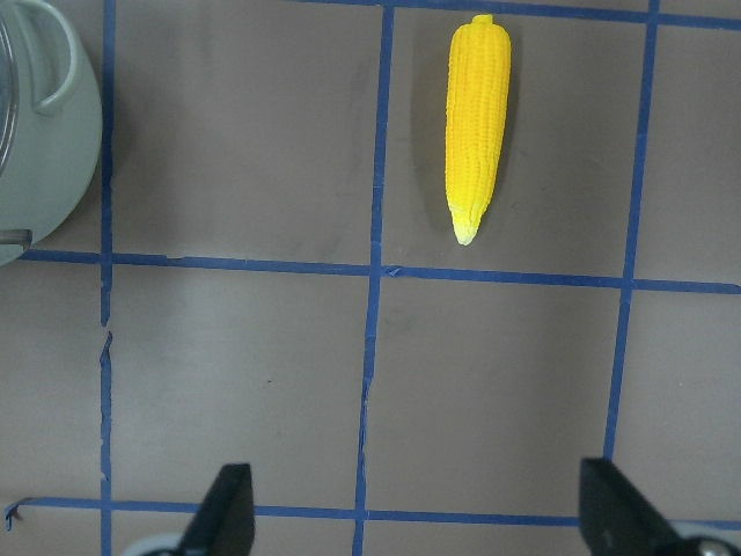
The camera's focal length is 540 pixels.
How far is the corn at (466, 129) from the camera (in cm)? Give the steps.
True size ≈ 4.7 cm
Endpoints: (446, 128), (502, 131)
Size in pixels = √((502 - 446)² + (131 - 128)²) = 56 px
Distance from the camera = focal length · true size / size in pixels = 540 · 4.7 / 56 = 45.3 cm
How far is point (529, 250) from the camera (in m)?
0.497
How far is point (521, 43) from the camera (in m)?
0.476
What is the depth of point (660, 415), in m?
0.518
